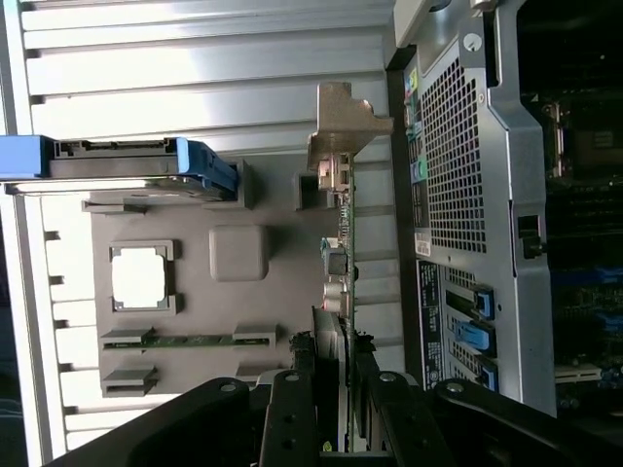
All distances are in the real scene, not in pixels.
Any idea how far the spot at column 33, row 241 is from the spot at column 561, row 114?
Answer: 470 millimetres or so.
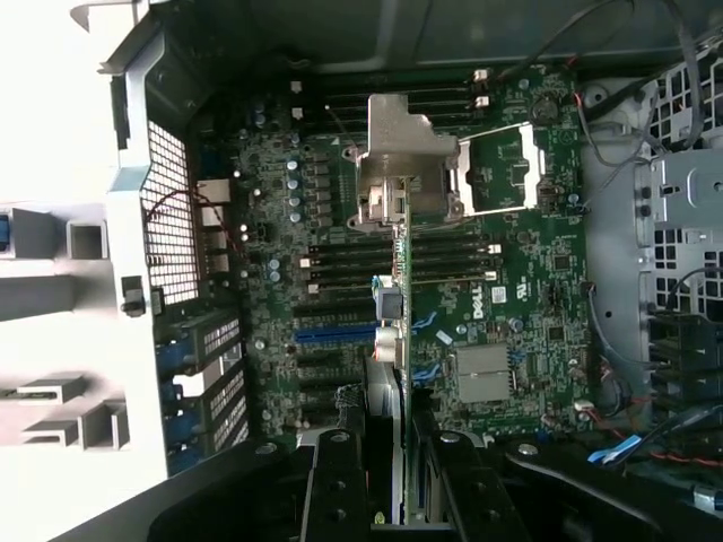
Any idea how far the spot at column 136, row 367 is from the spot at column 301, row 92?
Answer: 236 millimetres or so.
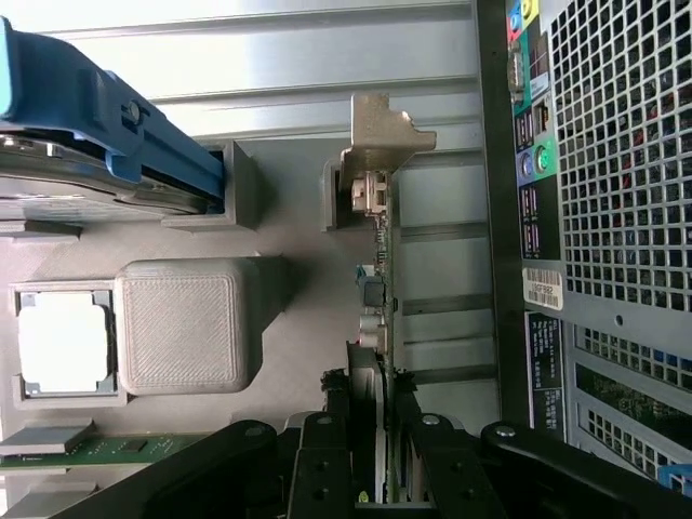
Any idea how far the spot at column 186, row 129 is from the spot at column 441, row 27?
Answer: 149 millimetres or so.
